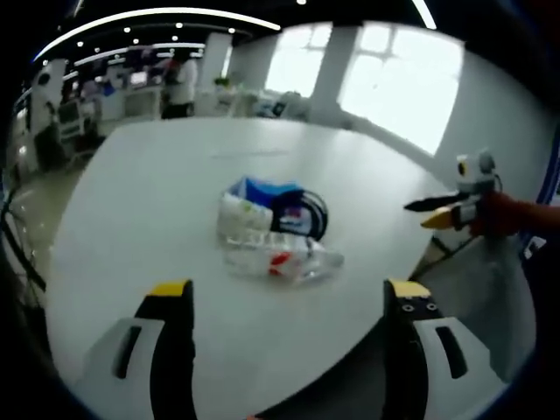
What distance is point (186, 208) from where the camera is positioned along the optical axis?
1.058 feet

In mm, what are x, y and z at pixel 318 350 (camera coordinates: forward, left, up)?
(177, -39, -179)

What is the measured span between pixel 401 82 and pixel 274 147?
2398 millimetres

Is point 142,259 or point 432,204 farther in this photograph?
point 432,204

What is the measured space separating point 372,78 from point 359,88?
28.8 cm

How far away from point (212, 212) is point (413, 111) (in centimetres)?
262.9

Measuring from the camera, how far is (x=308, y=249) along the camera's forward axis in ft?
0.82

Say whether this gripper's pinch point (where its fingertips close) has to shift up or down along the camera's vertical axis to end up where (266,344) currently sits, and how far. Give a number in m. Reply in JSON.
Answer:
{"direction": "down", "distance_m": 0.111}

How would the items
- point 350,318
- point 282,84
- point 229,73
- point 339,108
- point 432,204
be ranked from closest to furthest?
point 350,318 → point 432,204 → point 339,108 → point 282,84 → point 229,73

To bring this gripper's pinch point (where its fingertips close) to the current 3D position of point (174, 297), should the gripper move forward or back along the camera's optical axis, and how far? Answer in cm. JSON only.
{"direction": "back", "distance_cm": 5.1}

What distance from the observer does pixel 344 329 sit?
0.21 m

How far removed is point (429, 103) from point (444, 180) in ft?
3.28

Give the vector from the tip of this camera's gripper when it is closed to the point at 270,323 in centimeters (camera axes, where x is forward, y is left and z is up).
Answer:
(7.3, 1.8, -9.5)

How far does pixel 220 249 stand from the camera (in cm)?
27.1

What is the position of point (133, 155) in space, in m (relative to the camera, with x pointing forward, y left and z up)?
(0.428, 0.493, 0.162)

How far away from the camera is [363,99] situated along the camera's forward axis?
7.501ft

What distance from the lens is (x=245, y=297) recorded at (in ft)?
0.72

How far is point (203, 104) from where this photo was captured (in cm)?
237.8

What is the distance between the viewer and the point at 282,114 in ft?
7.50

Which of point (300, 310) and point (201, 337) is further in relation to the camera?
point (300, 310)

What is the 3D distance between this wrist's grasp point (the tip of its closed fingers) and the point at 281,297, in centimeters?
13.2

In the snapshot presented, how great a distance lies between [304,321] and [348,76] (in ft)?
10.50

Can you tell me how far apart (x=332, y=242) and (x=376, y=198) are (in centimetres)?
32.5

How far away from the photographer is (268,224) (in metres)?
0.28

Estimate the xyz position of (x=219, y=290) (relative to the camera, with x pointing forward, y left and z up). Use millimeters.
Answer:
(215, 90, -112)

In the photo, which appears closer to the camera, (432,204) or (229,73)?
(432,204)

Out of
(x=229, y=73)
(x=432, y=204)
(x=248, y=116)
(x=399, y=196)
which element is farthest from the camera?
(x=229, y=73)
